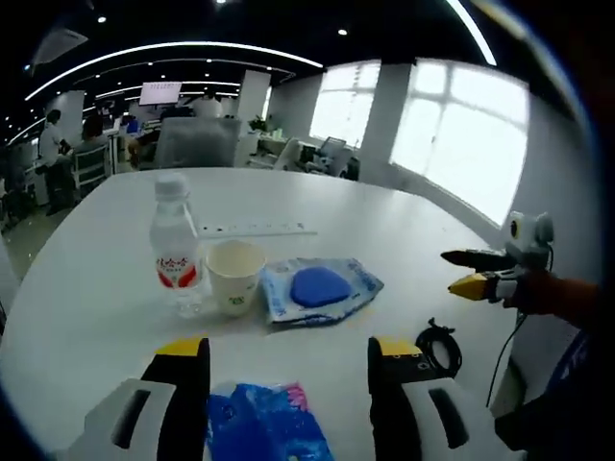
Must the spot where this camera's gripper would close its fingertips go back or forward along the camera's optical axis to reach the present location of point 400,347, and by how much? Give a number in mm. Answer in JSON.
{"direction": "back", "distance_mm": 40}

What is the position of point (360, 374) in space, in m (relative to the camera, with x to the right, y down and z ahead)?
(0.077, 0.164, 0.201)

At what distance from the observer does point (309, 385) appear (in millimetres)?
185

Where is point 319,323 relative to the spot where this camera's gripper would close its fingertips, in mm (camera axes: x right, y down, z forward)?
(31, 62, 136)

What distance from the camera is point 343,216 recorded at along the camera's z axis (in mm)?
540

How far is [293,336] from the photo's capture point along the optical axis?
23.7cm

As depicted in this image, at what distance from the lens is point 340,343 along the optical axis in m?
0.237

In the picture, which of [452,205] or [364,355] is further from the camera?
[452,205]

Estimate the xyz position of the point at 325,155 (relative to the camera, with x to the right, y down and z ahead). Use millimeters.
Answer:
(373, -1176, 2626)

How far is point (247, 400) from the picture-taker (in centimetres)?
13.2

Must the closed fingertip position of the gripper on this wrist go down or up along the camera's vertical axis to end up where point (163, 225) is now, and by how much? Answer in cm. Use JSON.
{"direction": "up", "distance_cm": 6.5}

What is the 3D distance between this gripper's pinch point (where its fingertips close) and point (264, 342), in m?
0.130

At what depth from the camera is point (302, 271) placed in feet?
1.031

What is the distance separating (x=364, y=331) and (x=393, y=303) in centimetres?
8.7

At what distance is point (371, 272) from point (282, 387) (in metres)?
0.263

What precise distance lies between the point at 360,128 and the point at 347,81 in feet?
3.865

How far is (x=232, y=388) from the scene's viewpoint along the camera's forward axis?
0.546 feet

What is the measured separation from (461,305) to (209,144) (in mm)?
1176

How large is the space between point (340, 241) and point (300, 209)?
152 mm

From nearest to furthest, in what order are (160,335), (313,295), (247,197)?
(160,335) → (313,295) → (247,197)

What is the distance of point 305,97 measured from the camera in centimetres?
410.8

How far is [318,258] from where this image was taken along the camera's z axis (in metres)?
0.351

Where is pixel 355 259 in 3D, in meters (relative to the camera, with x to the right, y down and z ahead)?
(0.105, 0.036, 0.367)

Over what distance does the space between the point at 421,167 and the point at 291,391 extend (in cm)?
263.2

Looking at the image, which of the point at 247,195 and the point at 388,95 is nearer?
the point at 247,195

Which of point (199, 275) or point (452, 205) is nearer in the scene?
point (199, 275)

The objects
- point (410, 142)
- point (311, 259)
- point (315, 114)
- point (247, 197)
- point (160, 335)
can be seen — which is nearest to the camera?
point (160, 335)
